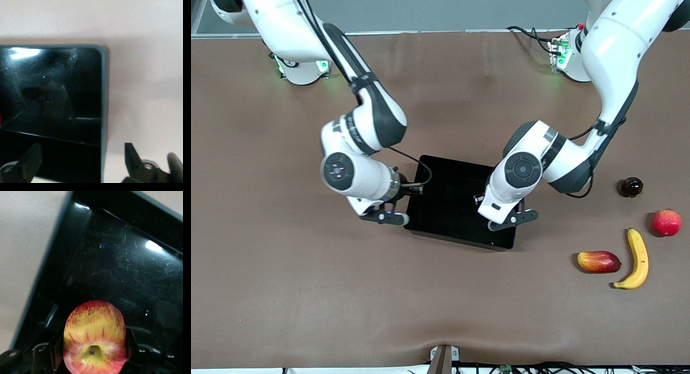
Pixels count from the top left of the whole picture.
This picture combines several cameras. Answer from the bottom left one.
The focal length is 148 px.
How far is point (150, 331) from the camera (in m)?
0.26
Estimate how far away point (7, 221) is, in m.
0.21
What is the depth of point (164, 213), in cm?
12.2
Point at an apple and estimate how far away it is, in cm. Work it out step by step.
Location: (94, 337)
Opposite edges: (63, 337), (126, 337)
Size in pixels = 126 - 63 = 63 px
Physical size ≈ 5.7 cm
Distance from the camera = focal length * physical size / size in pixels = 148 * 5.7 / 63 = 13.4 cm
